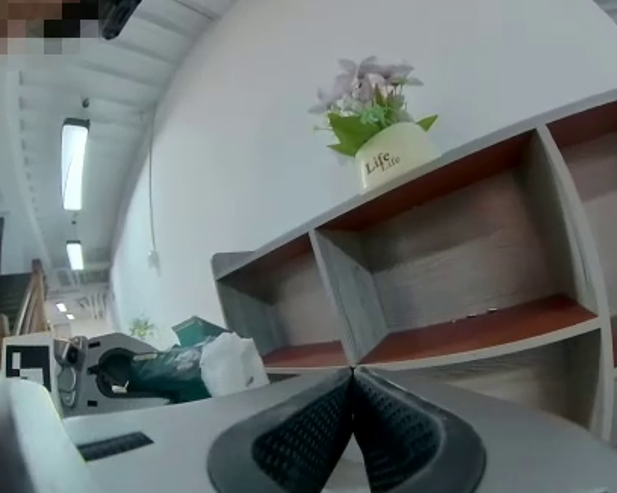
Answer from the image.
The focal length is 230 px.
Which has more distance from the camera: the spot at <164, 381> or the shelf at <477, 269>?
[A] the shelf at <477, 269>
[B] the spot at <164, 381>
[A]
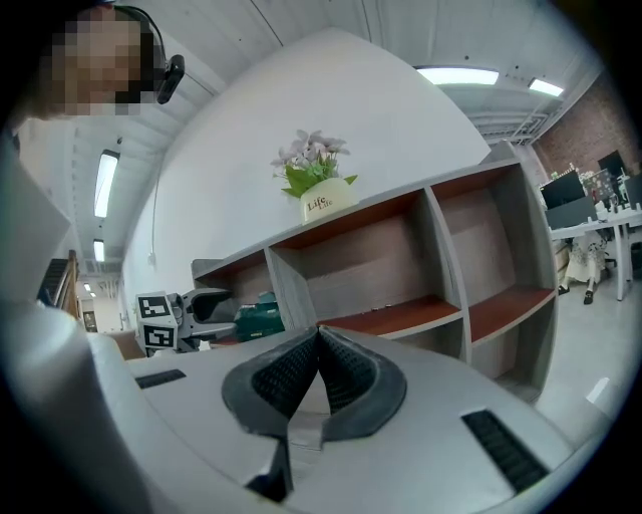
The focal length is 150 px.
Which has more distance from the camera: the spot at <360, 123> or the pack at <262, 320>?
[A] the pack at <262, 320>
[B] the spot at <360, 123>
[B]
